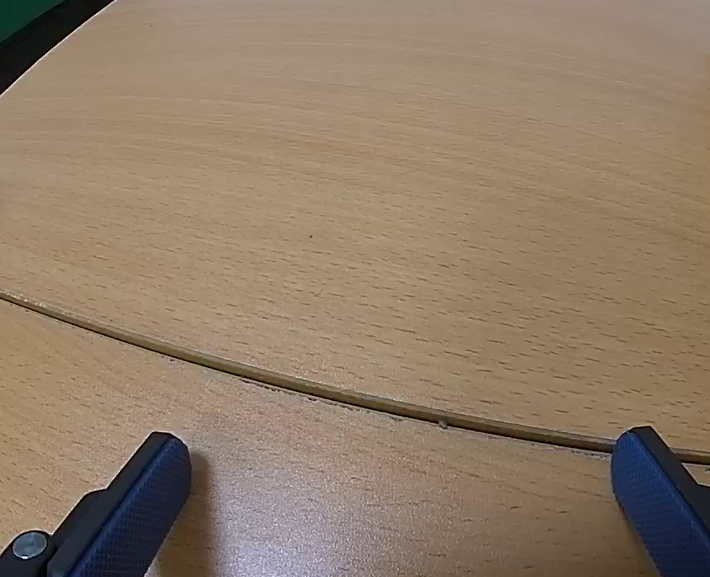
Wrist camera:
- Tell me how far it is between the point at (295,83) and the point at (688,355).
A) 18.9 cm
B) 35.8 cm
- A) 18.9 cm
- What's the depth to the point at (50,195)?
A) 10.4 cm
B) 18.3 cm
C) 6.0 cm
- B) 18.3 cm
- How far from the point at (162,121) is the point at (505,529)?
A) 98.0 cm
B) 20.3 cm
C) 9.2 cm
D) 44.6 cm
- B) 20.3 cm
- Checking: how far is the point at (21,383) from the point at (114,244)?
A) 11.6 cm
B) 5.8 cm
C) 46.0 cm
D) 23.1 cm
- B) 5.8 cm
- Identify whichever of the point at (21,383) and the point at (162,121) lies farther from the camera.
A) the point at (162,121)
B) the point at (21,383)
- A) the point at (162,121)
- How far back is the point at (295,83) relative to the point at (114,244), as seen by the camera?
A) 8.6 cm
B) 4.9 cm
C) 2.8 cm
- B) 4.9 cm
